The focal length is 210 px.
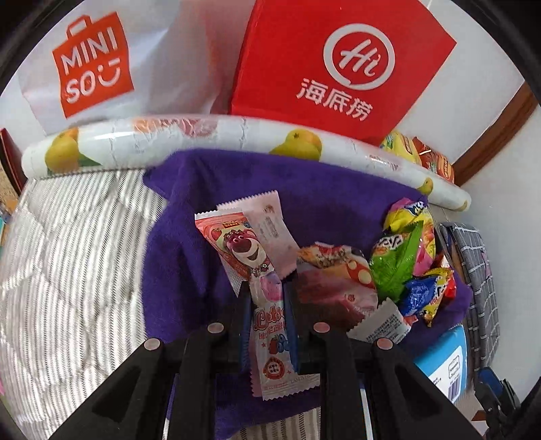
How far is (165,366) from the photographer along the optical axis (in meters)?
0.058

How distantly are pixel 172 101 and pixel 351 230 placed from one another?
23.0 centimetres

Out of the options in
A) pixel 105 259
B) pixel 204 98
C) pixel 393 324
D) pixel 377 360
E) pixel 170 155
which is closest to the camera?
pixel 377 360

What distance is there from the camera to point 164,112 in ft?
0.520

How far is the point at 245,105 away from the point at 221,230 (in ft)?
0.529

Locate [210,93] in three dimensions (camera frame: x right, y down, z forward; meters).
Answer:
(-0.064, -0.161, 0.190)

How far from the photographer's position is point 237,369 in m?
0.062

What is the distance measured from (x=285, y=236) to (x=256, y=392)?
0.376 ft

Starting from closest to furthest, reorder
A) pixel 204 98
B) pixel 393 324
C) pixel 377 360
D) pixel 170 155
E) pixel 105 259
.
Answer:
1. pixel 377 360
2. pixel 393 324
3. pixel 105 259
4. pixel 170 155
5. pixel 204 98

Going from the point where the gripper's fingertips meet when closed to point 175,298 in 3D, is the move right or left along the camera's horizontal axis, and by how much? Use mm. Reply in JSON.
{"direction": "left", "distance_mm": 52}

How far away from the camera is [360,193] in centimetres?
23.2

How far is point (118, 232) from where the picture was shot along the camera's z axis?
14.8 centimetres

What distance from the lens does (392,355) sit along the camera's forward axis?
0.056 meters

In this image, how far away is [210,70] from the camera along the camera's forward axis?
0.163 m

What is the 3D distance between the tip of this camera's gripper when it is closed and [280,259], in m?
0.032

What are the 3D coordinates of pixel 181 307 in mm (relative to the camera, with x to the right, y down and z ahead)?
(-49, 41, 107)

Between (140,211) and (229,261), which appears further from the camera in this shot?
(140,211)

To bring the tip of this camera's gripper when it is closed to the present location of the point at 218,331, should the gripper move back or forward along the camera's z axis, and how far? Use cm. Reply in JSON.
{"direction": "back", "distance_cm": 5.7}

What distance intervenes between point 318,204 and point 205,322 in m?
0.160

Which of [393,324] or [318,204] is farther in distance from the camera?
[318,204]

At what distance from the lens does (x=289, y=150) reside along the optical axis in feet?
0.610

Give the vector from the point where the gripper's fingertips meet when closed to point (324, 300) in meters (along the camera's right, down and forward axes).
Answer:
(0.035, 0.005, -0.010)

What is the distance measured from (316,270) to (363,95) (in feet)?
0.686

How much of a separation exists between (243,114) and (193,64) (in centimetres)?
8.6

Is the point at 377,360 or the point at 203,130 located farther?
the point at 203,130

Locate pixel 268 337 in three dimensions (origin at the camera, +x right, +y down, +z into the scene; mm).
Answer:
(1, 55, 103)

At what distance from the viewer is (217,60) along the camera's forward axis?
0.529 ft
